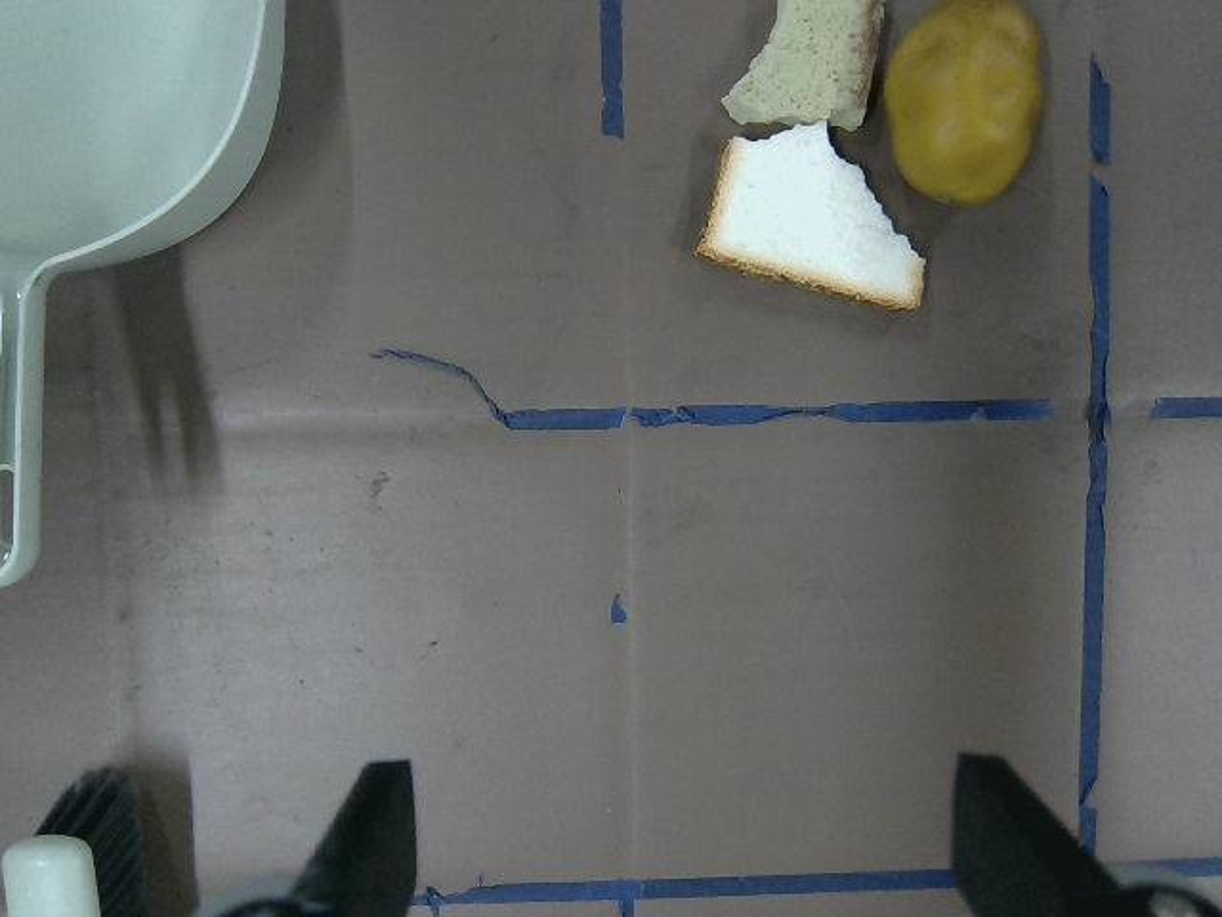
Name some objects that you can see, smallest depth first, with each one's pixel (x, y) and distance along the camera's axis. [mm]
1. white bread slice: [818, 58]; 406 mm
2. white bread slice: [785, 205]; 413 mm
3. light green plastic pan: [130, 127]; 417 mm

